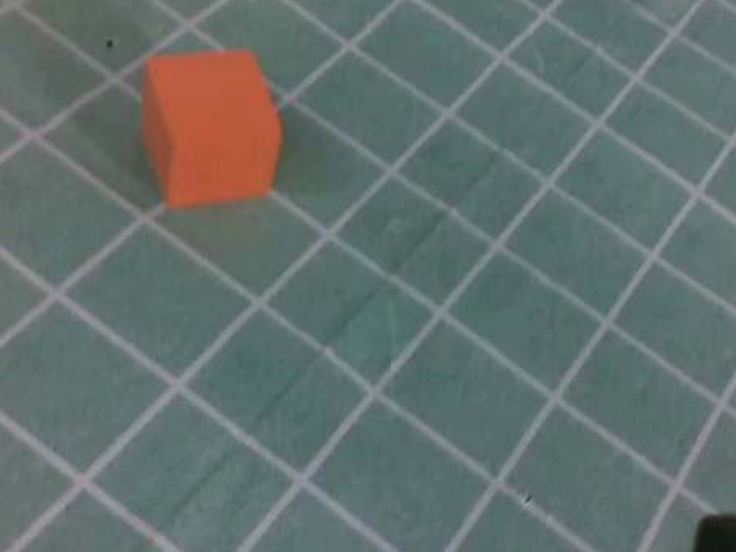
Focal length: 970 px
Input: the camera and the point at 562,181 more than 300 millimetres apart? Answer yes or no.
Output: Yes
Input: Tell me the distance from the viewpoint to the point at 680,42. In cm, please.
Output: I'd say 43.8 centimetres.
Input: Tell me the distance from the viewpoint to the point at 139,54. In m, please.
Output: Maybe 0.359 metres.
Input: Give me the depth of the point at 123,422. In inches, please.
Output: It's about 11.2 inches away.
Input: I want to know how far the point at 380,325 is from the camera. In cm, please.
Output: I'd estimate 32.3 centimetres.
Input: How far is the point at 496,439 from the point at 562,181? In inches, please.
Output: Around 4.5 inches.
